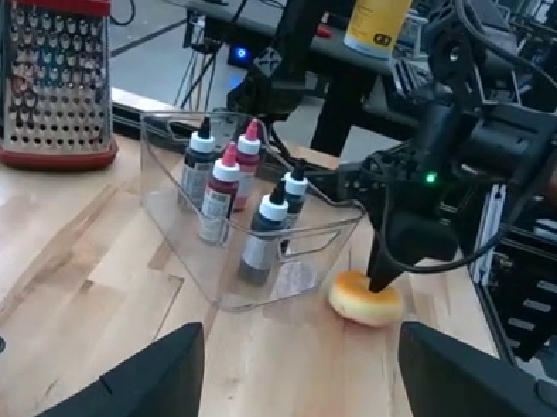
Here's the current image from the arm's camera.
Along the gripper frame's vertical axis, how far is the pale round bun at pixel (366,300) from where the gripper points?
down by 15.3cm

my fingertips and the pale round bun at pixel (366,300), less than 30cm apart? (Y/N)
N

